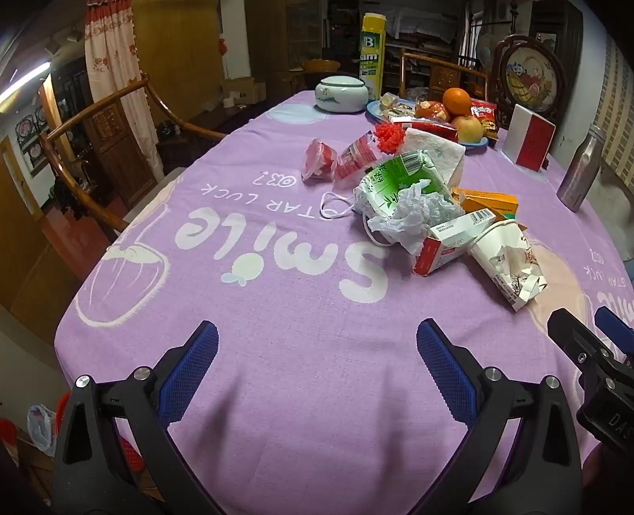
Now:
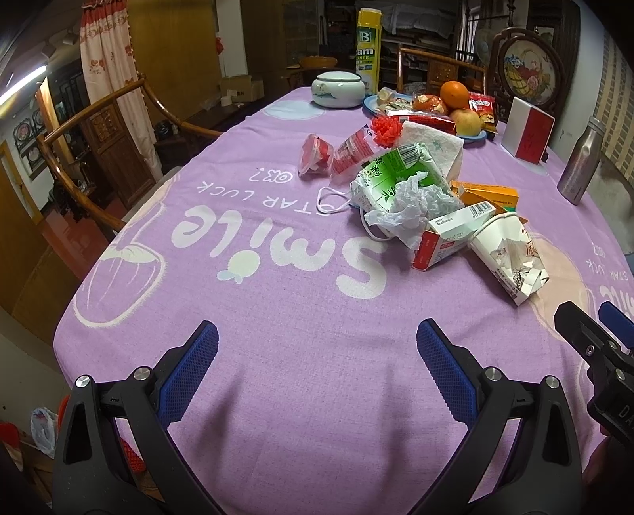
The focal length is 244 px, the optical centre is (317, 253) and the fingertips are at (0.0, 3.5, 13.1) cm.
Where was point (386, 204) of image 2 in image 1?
[389, 210]
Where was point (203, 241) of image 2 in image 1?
[206, 243]
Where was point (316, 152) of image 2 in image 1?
[320, 157]
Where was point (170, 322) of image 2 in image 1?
[172, 323]
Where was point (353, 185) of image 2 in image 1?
[356, 192]
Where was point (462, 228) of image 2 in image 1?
[463, 235]
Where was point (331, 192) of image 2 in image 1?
[334, 197]
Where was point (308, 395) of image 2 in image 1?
[309, 396]
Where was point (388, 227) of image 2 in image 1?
[391, 233]
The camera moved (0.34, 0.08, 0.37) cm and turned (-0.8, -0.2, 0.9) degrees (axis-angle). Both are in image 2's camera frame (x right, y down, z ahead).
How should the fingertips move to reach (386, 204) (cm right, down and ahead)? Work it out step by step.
In image 1: (389, 210)
Lens distortion: small
Without the rotation = (389, 210) rotated by (0.8, 0.2, -0.9) degrees = (389, 205)
Disparity in x = 389 - 386 = 3 px, too small to triangulate
Depth by eye ≈ 22.4 cm
Right of the camera ≈ 6.6 cm
Down from the camera ≈ -4.6 cm
Offset = (right, down, depth) - fingertips = (6.6, -4.6, 22.4) - (0.0, 3.5, 13.1) = (6.6, -8.1, 9.3) cm
Would the fingertips close on that exact spot? no
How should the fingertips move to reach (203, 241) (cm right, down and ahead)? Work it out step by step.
In image 1: (206, 243)
Lens distortion: small
Without the rotation = (206, 243) rotated by (0.8, 0.2, -0.9) degrees = (207, 241)
Disparity in x = 207 - 203 = 4 px, too small to triangulate
Depth by eye ≈ 22.8 cm
Right of the camera ≈ -11.6 cm
Down from the camera ≈ -1.2 cm
Offset = (right, down, depth) - fingertips = (-11.6, -1.2, 22.8) - (0.0, 3.5, 13.1) = (-11.6, -4.7, 9.7) cm
Would the fingertips close on that exact spot? no
